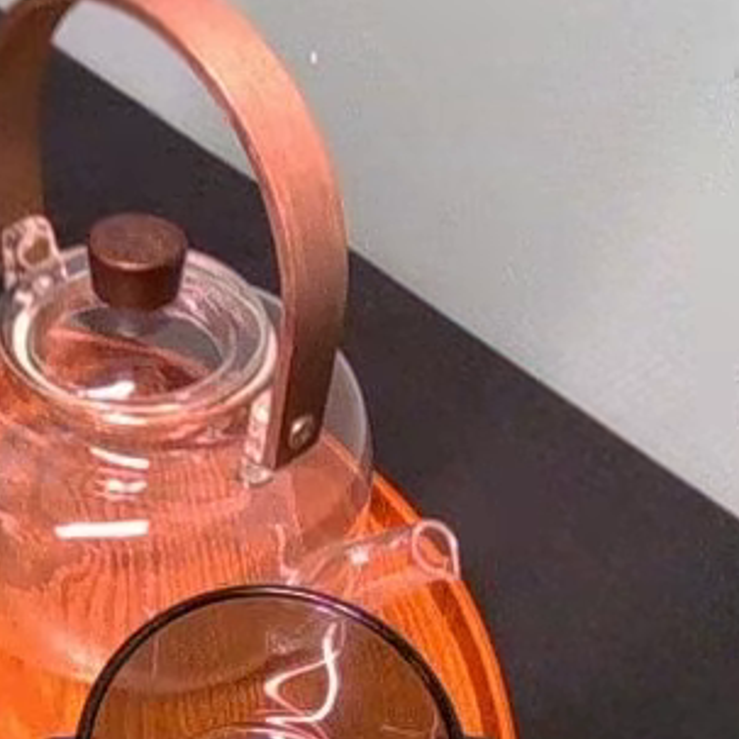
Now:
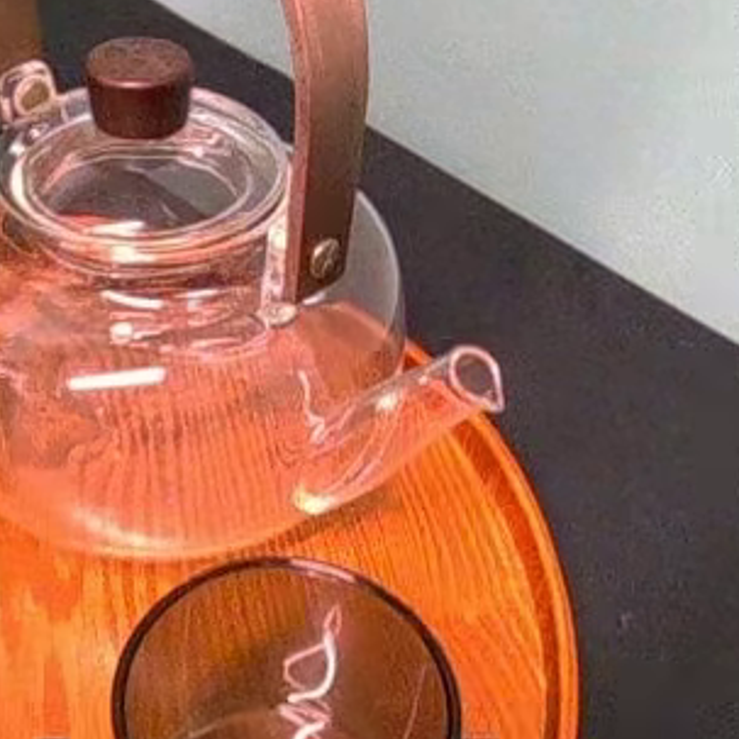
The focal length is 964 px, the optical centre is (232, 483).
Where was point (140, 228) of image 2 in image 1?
[132, 391]
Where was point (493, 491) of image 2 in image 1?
[452, 627]
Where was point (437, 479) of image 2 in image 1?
[401, 614]
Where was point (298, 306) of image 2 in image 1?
[276, 470]
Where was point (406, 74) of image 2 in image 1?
[377, 200]
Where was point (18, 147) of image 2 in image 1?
[20, 298]
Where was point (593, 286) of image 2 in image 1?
[546, 413]
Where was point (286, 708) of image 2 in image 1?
out of view
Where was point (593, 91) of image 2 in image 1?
[549, 236]
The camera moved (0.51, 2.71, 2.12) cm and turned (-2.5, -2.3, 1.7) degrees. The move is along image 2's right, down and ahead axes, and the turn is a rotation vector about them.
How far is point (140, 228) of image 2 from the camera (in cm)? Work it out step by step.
In image 1: (132, 391)
Lens distortion: small
Corrected for the turn = (132, 391) rotated by (2.5, 2.3, -1.7) degrees = (167, 351)
Disparity in y = 351 - 228 = 123 px
Pixels from centre = 351 - 483 = -132 px
Depth = (focal length * move down - pixels from centre * move ahead) / disparity = (964 * 2.71 - (-132) * 2.12) / 123 = (2612.44 - (-279.84)) / 123 = 2892.28 / 123 = 23.5 cm
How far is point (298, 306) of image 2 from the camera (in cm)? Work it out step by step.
In image 1: (276, 470)
Lens distortion: small
Corrected for the turn = (276, 470) rotated by (2.5, 2.3, -1.7) degrees = (314, 426)
Disparity in y = 426 - 306 = 120 px
Pixels from centre = 426 - 483 = -57 px
Depth = (focal length * move down - pixels from centre * move ahead) / disparity = (964 * 2.71 - (-57) * 2.12) / 120 = (2612.44 - (-120.84)) / 120 = 2733.28 / 120 = 22.8 cm
